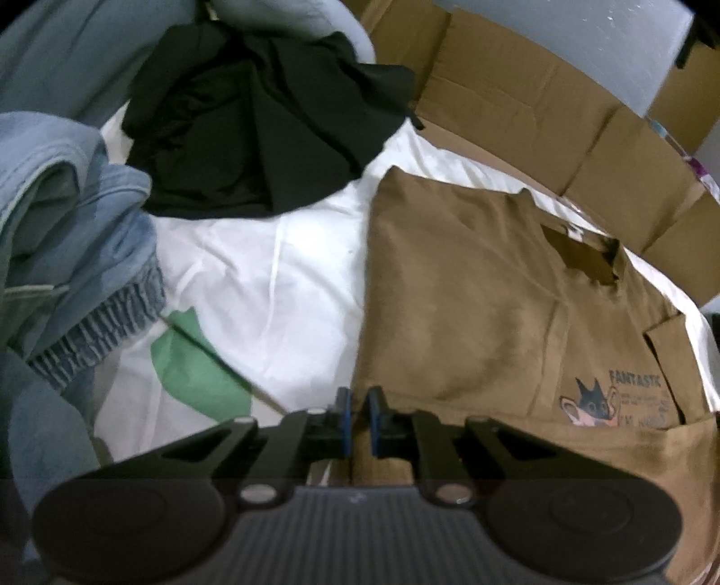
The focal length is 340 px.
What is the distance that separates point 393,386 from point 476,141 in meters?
0.459

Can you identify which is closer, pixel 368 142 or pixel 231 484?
pixel 231 484

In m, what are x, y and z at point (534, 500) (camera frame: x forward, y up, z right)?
(0.049, -0.039, 0.035)

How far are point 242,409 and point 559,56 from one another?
1.956 ft

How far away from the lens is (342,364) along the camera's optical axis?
0.190 metres

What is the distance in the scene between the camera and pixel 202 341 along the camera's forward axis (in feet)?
0.556

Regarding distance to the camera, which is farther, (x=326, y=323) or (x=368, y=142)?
(x=368, y=142)

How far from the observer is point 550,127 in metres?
0.393

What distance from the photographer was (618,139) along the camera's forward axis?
1.115 ft

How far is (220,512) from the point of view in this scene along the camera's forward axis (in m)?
0.048

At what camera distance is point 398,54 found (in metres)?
0.438

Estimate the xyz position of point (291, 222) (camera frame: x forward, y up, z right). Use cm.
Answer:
(23.1, 5.8, -4.9)

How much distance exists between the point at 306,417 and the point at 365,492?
0.043 m

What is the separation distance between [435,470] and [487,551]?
0.028 metres

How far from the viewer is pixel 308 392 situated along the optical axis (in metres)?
0.175

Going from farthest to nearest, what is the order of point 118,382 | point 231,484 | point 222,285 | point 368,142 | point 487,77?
1. point 487,77
2. point 368,142
3. point 222,285
4. point 118,382
5. point 231,484

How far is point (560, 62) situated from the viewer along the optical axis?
32.3 cm

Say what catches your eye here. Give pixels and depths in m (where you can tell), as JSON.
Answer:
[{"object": "white bedsheet", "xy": [269, 269], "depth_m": 0.208}, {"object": "brown T-shirt", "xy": [473, 306]}, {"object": "crumpled black garment", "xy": [261, 126], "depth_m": 0.212}]
